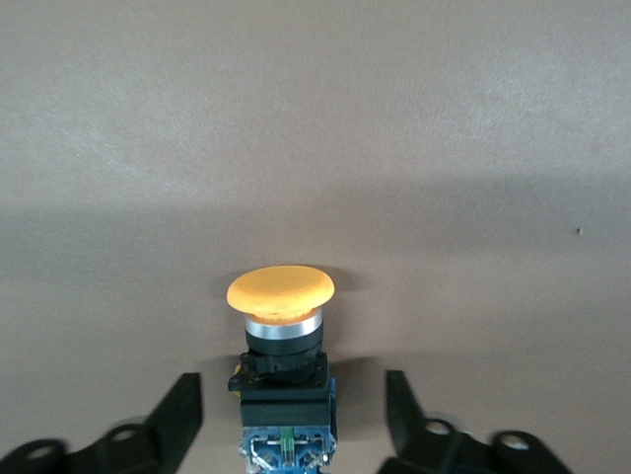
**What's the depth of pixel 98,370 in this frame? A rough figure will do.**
17 cm

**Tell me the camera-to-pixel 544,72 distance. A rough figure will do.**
14 cm

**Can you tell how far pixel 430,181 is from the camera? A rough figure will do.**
15 cm

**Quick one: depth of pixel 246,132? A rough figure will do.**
15 cm

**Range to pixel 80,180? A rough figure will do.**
15 cm

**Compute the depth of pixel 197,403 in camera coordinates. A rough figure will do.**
15 cm

